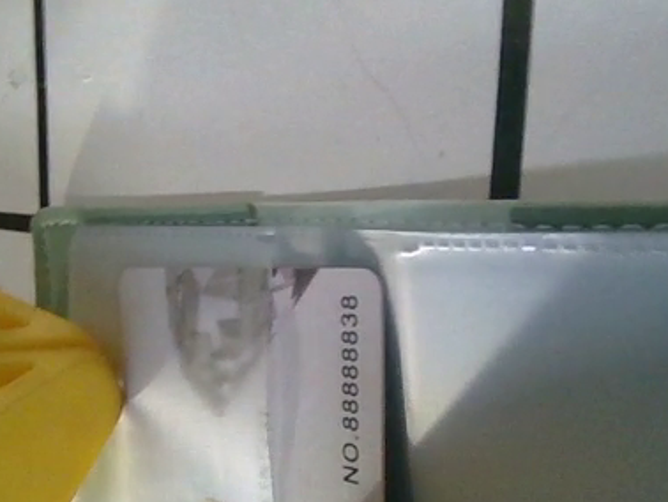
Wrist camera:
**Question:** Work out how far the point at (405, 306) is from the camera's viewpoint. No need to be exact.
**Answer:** about 9cm

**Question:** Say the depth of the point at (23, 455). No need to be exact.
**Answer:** about 10cm

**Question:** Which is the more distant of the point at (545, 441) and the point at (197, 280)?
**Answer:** the point at (197, 280)

